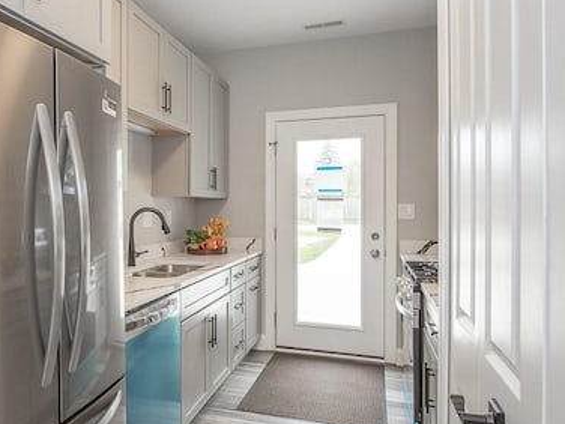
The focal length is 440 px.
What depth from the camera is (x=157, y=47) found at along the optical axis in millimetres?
2680

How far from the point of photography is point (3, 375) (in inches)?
38.0

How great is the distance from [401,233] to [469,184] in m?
2.85

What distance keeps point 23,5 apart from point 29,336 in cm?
93

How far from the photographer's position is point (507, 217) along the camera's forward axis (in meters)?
0.84

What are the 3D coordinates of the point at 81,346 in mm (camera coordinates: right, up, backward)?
(-606, -407, -1251)

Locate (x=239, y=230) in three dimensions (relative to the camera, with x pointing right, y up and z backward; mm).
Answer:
(-423, -176, -4155)

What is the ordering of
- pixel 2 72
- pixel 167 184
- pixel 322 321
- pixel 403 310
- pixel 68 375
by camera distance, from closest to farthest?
1. pixel 2 72
2. pixel 68 375
3. pixel 403 310
4. pixel 167 184
5. pixel 322 321

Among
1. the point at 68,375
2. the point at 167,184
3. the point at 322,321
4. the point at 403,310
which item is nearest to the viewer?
the point at 68,375

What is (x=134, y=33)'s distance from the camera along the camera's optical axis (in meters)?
2.39

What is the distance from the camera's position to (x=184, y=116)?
3.13 meters

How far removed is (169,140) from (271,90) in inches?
47.5

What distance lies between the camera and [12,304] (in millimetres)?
988

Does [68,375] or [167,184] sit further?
[167,184]

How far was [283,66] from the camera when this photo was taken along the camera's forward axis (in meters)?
4.07

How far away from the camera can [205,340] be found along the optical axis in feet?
8.85

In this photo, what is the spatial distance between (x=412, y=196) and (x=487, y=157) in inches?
119

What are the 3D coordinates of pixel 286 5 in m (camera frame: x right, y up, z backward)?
(0.01, 1.50, -3.25)

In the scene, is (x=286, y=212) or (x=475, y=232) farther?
(x=286, y=212)

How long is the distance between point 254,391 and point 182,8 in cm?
283

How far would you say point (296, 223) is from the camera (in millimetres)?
4059

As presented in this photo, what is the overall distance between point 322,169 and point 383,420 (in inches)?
80.3

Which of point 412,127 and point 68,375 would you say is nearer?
point 68,375
